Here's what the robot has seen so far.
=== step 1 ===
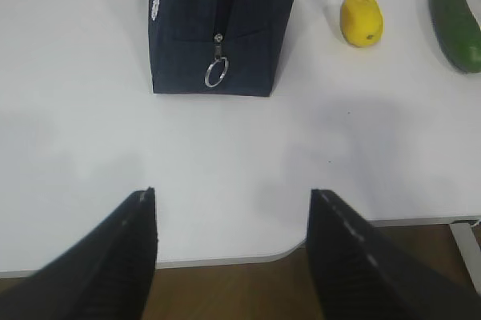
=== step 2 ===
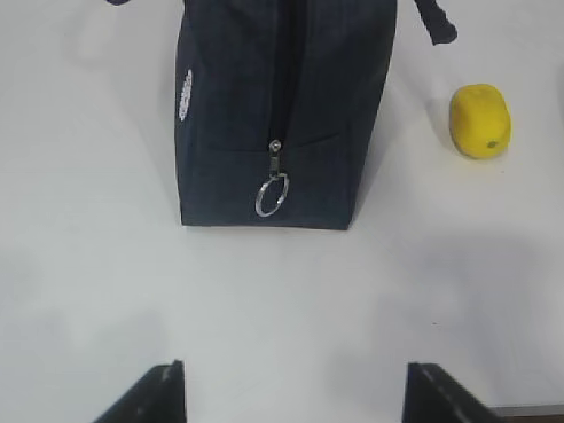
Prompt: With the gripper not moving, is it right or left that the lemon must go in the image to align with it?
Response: left

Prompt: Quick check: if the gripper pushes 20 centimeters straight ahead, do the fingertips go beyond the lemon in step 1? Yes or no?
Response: no

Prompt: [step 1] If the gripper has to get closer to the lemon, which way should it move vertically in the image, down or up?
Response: up

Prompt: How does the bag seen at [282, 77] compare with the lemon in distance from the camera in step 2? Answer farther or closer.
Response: closer

